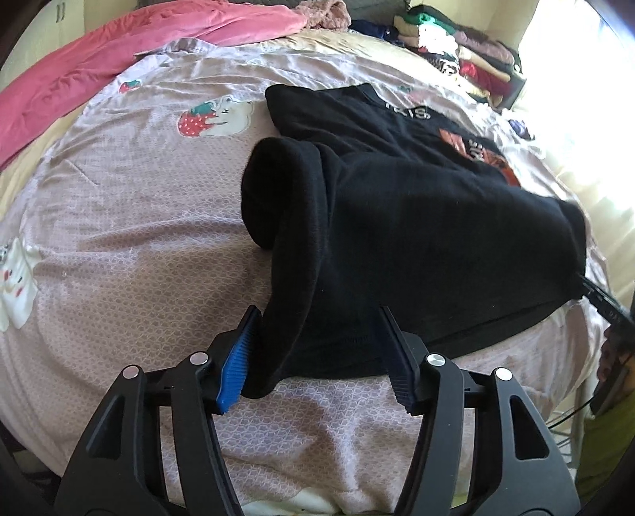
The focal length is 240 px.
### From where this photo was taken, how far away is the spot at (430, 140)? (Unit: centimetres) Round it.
25cm

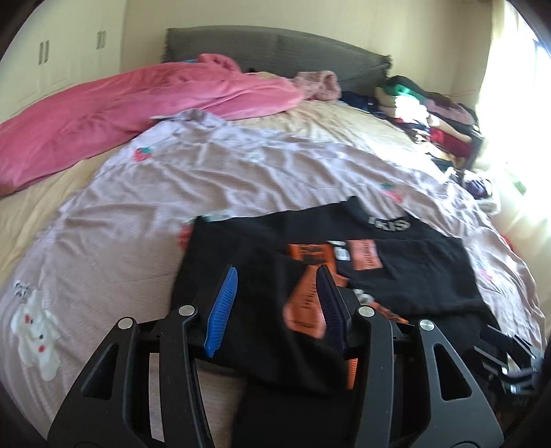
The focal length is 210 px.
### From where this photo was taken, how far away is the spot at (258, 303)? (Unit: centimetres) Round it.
19cm

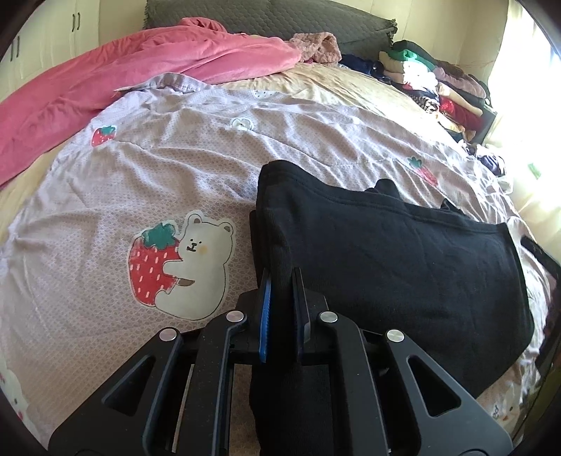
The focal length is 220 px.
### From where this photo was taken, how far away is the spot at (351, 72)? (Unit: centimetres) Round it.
112cm

